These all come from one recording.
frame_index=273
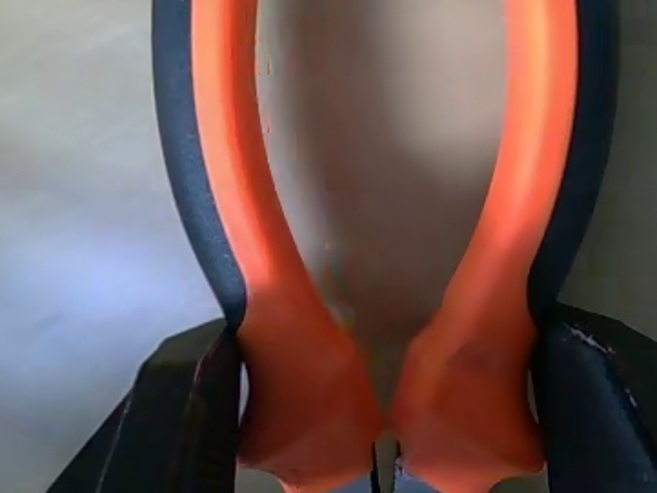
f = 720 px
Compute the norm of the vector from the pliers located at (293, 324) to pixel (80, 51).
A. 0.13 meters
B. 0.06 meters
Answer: B
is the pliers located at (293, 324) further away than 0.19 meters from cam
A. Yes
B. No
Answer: B
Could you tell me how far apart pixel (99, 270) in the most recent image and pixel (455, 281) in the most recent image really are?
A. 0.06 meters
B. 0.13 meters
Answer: A
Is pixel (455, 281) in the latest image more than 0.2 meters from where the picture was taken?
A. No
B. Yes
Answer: A
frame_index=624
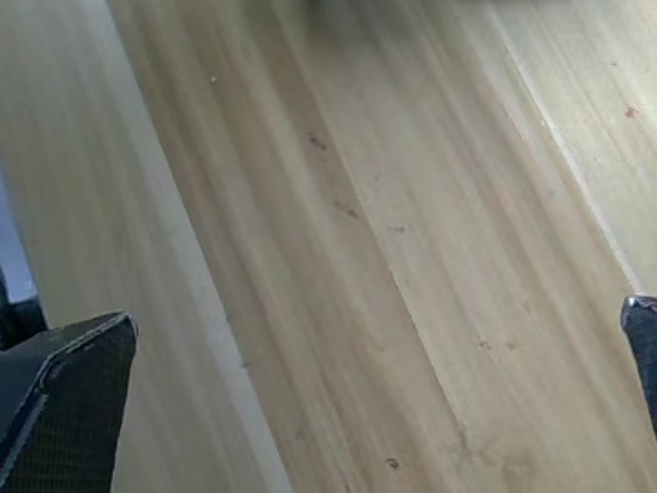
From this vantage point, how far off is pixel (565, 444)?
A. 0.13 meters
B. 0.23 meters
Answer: B
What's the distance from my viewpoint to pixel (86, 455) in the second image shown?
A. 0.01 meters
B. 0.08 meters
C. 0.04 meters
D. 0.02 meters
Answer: B
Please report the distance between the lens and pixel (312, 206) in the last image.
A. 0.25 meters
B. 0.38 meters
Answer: A
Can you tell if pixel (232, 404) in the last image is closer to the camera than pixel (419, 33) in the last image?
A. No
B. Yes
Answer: B
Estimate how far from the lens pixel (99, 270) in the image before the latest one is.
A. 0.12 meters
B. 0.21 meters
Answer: A
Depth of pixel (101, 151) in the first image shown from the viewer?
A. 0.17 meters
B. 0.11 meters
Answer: B
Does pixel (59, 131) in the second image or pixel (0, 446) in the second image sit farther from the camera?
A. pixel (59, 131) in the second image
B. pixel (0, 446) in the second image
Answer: A
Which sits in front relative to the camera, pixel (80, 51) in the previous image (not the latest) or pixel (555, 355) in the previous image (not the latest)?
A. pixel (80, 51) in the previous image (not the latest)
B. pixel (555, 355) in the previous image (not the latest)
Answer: B
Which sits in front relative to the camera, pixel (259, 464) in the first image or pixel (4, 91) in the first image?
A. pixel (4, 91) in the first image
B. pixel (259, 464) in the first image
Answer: B
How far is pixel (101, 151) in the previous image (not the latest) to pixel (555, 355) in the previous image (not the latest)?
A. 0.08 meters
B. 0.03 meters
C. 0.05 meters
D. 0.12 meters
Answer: A
